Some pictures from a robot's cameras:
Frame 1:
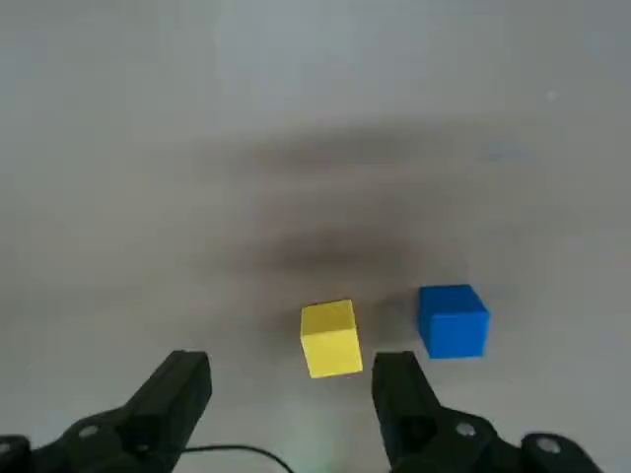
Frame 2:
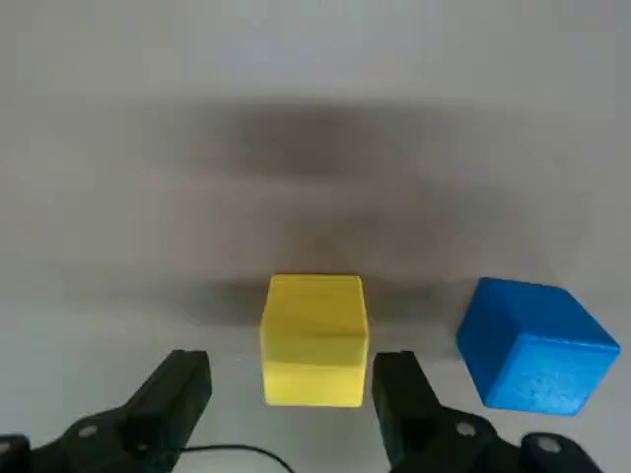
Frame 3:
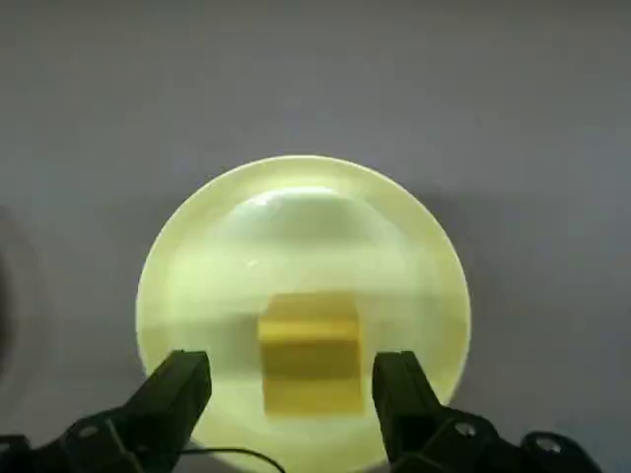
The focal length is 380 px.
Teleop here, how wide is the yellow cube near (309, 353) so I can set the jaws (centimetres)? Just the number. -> 4.7
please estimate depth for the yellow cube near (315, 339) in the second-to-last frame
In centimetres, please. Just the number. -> 16.5
